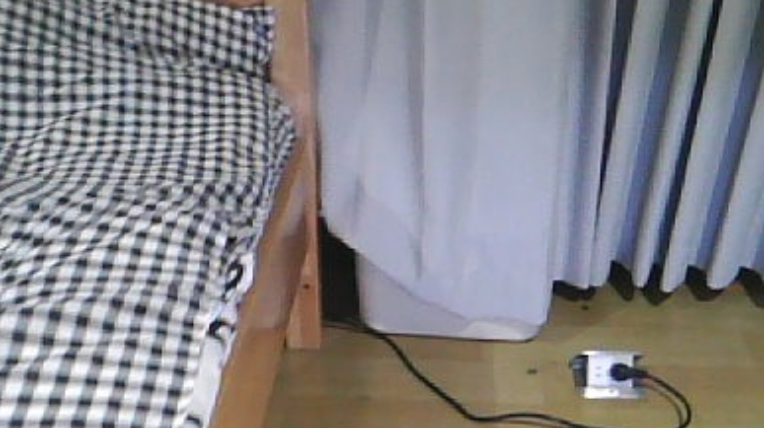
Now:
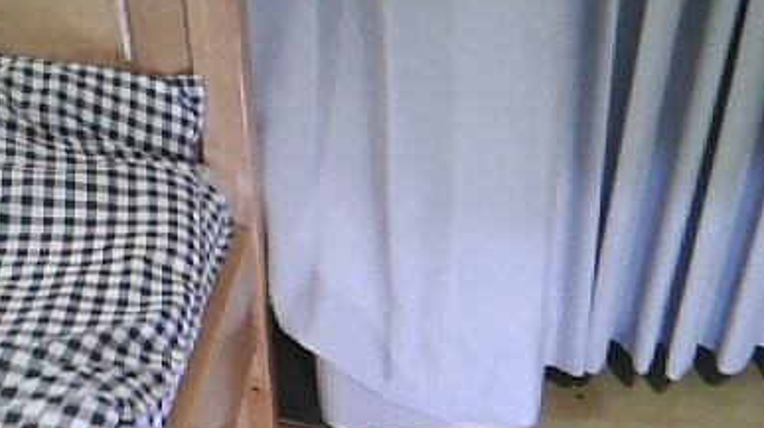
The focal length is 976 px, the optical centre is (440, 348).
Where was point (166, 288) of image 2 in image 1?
[250, 163]
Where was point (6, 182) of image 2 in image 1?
[122, 81]
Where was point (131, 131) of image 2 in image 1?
[214, 51]
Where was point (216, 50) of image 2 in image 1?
out of view
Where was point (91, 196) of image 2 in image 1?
[189, 95]
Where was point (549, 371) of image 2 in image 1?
[558, 285]
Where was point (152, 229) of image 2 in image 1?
[237, 121]
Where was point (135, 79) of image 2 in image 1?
[218, 9]
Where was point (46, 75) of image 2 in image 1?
[147, 4]
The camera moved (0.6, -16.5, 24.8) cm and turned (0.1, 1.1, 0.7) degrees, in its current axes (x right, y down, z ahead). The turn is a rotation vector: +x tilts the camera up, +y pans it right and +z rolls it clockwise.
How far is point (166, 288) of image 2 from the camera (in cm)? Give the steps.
Same point in image 1: (250, 163)
Lens distortion: small
Corrected for the turn = (250, 163) rotated by (-0.1, -1.1, -0.7) degrees = (228, 166)
Parallax in y = 166 − 288 = -122 px
Pixels from centre = 166 − 348 = -182 px
Depth = (focal length × move down − pixels from centre × move ahead) / parallax = (976 × (-16.5) − (-182) × 24.8) / (-122) = (-16104 − (-4513.6)) / (-122) = -11590.4 / (-122) = 95.0 cm
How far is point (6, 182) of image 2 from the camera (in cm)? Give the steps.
Same point in image 1: (122, 81)
Lens distortion: small
Corrected for the turn = (122, 81) rotated by (-0.1, -1.1, -0.7) degrees = (98, 85)
Parallax in y = 85 − 182 = -97 px
Pixels from centre = 85 − 348 = -263 px
Depth = (focal length × move down − pixels from centre × move ahead) / parallax = (976 × (-16.5) − (-263) × 24.8) / (-97) = (-16104 − (-6522.4)) / (-97) = -9581.6 / (-97) = 98.8 cm
